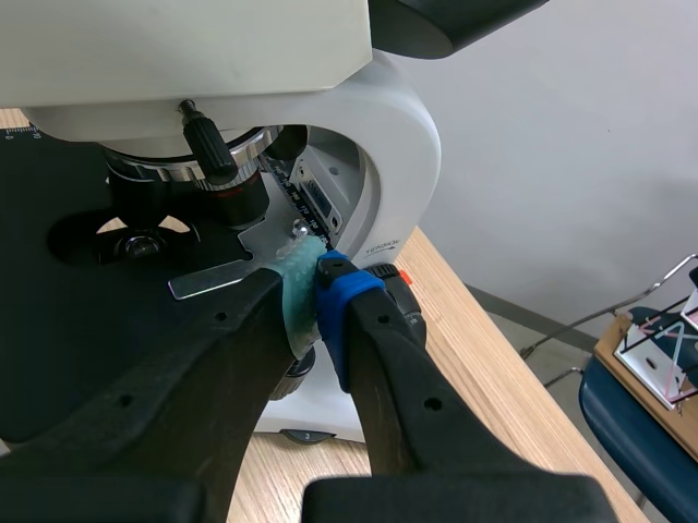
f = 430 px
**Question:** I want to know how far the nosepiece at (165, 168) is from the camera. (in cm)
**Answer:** About 14 cm

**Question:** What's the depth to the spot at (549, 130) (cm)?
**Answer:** About 100 cm

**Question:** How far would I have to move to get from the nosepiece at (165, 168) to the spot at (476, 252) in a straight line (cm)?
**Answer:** About 127 cm

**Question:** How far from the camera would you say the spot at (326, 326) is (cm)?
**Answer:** About 12 cm

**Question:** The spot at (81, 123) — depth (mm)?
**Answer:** About 107 mm

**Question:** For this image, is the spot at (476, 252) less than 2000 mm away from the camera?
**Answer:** Yes

